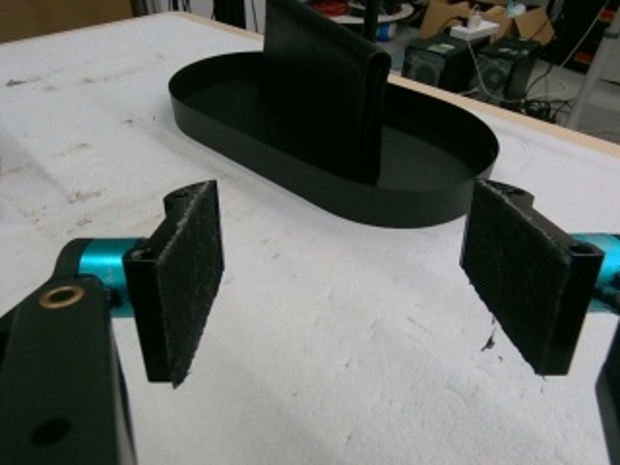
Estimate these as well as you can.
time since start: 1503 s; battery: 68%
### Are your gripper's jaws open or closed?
My gripper's jaws are open, with a wide gap between them.

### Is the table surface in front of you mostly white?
Yes, it's mostly white.

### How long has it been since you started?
1503 s

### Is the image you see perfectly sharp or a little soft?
A little soft.

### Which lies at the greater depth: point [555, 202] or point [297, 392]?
Point [555, 202]

